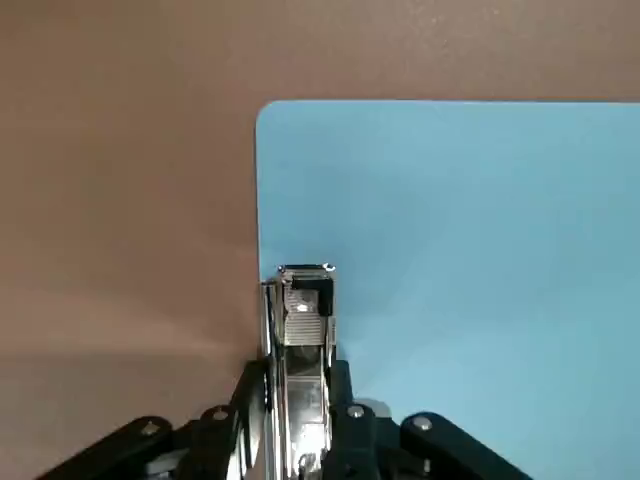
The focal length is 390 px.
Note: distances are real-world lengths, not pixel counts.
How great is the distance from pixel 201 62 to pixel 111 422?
144mm

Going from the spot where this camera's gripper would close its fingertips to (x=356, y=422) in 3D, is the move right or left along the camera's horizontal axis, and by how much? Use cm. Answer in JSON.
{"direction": "right", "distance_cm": 1.8}

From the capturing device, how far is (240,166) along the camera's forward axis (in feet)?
0.471

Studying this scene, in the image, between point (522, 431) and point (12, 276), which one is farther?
point (522, 431)

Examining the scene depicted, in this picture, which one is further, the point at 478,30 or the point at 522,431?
the point at 522,431

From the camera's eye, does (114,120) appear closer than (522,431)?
Yes

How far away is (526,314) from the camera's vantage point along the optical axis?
15.7 centimetres

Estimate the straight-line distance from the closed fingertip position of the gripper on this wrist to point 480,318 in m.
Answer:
0.077

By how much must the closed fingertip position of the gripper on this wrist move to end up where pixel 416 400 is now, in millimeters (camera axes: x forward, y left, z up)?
(5, -48, -11)

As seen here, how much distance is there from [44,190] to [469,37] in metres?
0.165

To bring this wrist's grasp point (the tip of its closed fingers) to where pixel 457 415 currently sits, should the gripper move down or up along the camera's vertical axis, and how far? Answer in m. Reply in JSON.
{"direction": "down", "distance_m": 0.019}

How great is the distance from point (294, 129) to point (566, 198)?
0.360 feet

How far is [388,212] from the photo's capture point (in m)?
0.149

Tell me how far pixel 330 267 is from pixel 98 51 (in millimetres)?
113

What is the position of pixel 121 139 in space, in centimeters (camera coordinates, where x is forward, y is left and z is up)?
(14.0, 7.2, 3.7)

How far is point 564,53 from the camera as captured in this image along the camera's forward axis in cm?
14.3

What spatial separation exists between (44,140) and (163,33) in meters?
0.057

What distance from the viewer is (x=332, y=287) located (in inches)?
5.73

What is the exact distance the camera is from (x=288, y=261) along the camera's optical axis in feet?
0.491

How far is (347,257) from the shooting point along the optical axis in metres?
0.151

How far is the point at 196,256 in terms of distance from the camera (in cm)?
14.7

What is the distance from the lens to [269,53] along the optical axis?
13.8cm

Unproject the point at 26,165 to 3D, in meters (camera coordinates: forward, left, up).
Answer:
(0.138, 0.106, 0.028)

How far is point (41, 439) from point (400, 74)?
0.199m

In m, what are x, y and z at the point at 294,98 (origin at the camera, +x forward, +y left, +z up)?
(0.141, 0.010, 0.052)
